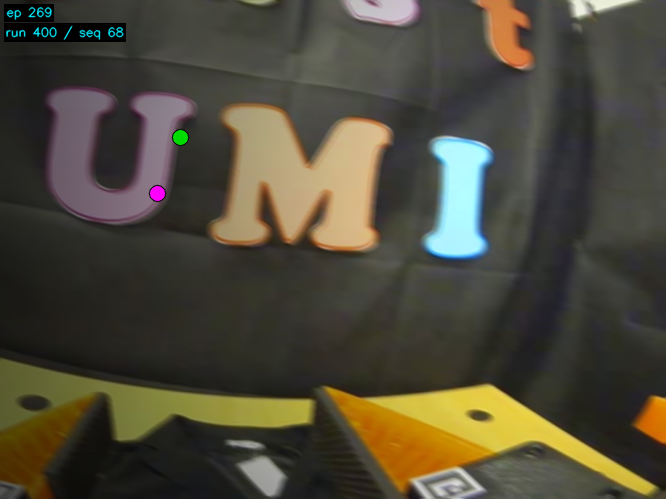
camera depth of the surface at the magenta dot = 25.6 inches
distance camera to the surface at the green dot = 25.5 inches
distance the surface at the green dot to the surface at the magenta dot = 5.0 inches
